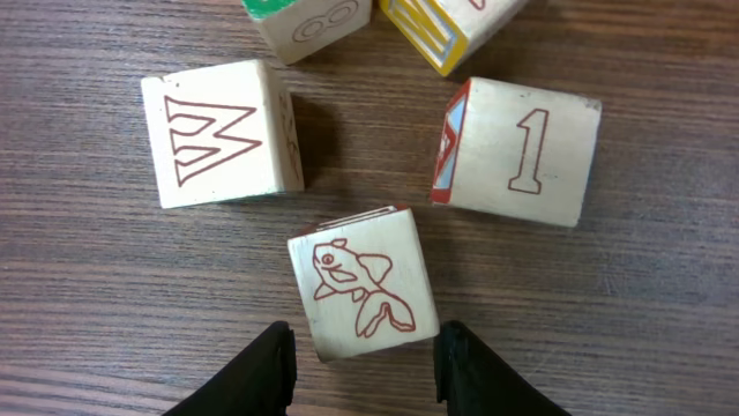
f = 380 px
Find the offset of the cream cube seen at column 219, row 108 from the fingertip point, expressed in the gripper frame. It needs 3.3 cm to the left, 5.6 cm up and 1.4 cm forward.
